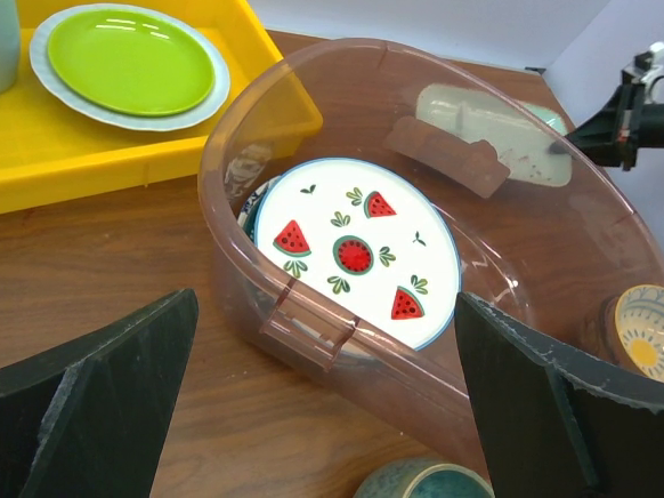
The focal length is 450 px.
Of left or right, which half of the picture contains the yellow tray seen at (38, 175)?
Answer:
Left.
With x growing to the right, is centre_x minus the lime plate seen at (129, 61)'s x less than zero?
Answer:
No.
